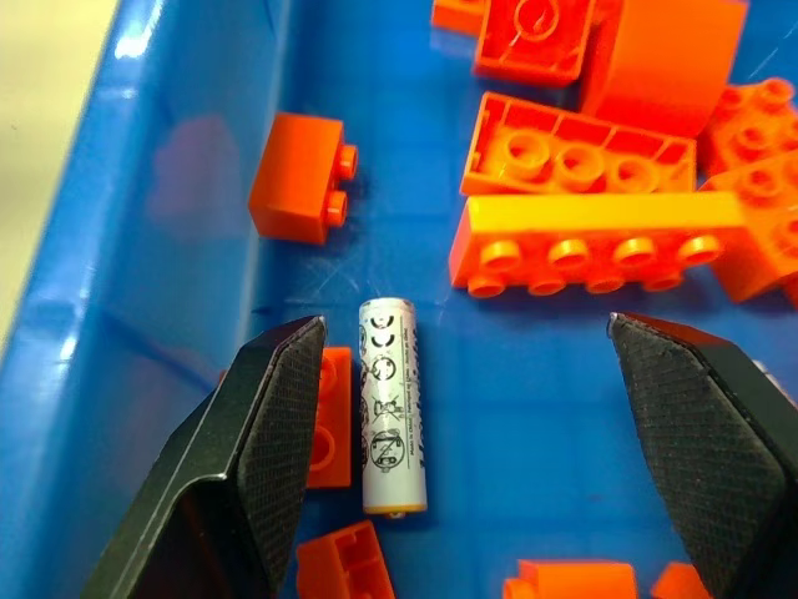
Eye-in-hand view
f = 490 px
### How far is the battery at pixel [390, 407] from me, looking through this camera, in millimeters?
109mm from the camera.

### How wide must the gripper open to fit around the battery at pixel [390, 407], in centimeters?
Best guess: 1.3cm.

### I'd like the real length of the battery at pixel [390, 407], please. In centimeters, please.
close to 4.8cm

